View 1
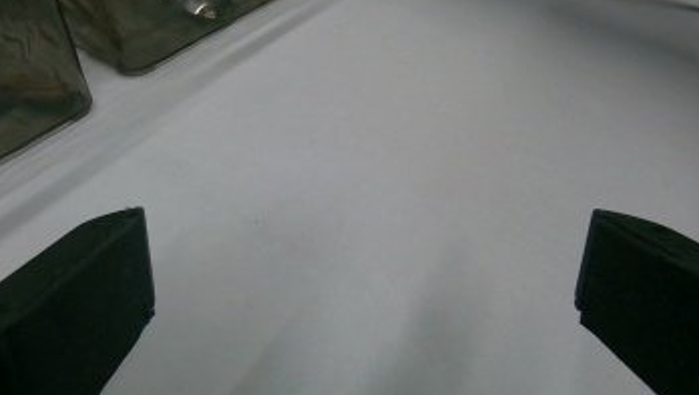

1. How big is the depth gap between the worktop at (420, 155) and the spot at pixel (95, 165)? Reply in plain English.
Measured from the camera, the worktop at (420, 155) sits behind the spot at pixel (95, 165) by 3.2 centimeters.
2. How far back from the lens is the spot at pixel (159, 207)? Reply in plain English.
The camera is separated from the spot at pixel (159, 207) by 16.2 centimeters.
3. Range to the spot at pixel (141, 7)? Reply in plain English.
The spot at pixel (141, 7) lies at roughly 19.2 centimeters from the camera.
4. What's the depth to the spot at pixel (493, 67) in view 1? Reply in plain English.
The distance between the camera and the spot at pixel (493, 67) in view 1 comes out to 26.4 centimeters.
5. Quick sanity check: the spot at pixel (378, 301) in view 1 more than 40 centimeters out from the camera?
Nope
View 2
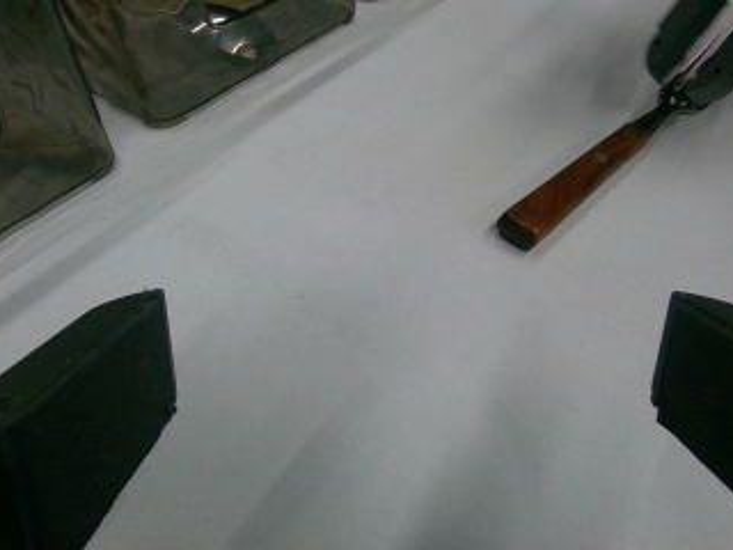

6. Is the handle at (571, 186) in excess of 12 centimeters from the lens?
Yep
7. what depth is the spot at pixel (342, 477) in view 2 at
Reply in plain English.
The spot at pixel (342, 477) in view 2 appears at a camera distance of 12.8 centimeters.
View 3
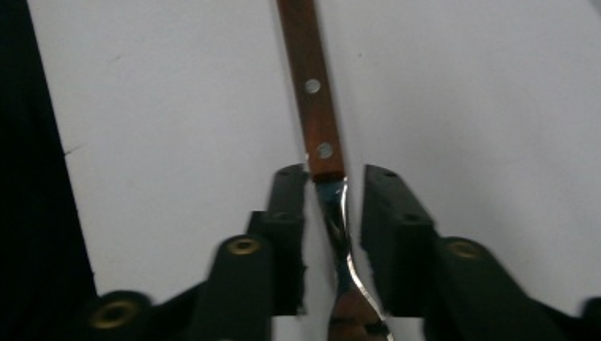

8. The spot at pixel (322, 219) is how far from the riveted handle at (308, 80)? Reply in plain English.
Taking depth into account, the riveted handle at (308, 80) and the spot at pixel (322, 219) are 4.8 centimeters apart.
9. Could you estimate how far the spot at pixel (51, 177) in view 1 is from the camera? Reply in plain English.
The spot at pixel (51, 177) in view 1 appears at a camera distance of 16.3 centimeters.
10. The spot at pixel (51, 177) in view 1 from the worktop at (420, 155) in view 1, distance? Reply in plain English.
The distance from the spot at pixel (51, 177) in view 1 to the worktop at (420, 155) in view 1 is 15.5 centimeters.
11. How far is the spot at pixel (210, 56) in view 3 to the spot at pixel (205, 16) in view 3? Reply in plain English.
Going straight from the spot at pixel (210, 56) in view 3 to the spot at pixel (205, 16) in view 3 covers 2.1 centimeters.
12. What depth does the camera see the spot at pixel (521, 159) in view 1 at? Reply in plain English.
The spot at pixel (521, 159) in view 1 appears at a camera distance of 21.1 centimeters.
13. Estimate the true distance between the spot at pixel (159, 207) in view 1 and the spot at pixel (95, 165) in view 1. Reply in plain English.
The segment joining the spot at pixel (159, 207) in view 1 and the spot at pixel (95, 165) in view 1 has a length of 3.6 centimeters.
